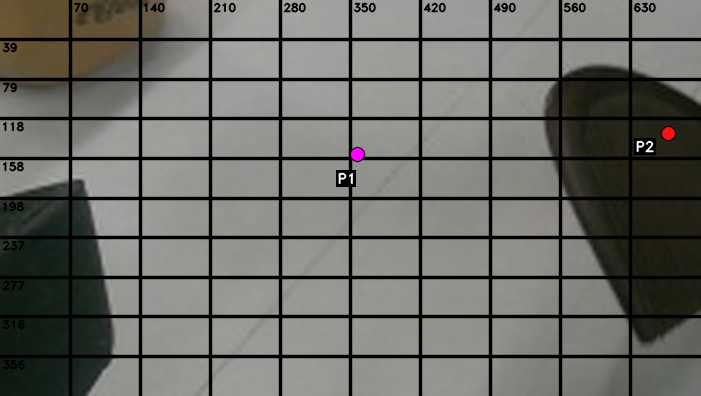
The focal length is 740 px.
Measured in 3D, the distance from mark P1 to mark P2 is 16 centimeters.
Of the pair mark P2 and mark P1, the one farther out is mark P1.
